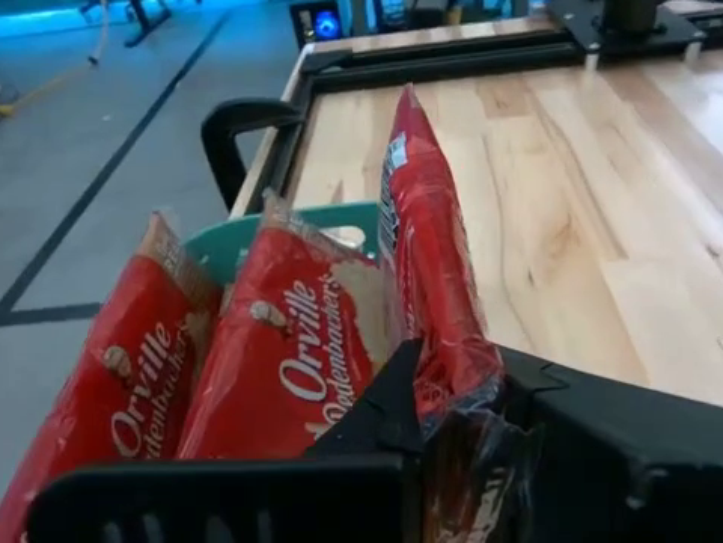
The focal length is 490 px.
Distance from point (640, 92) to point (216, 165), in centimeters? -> 45.6
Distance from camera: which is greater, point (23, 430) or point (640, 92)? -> point (23, 430)
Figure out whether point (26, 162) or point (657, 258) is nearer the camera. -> point (657, 258)
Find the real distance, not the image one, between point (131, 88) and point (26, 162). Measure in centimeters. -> 79.7
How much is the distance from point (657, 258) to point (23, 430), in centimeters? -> 136.6
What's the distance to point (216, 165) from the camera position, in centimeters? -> 51.0
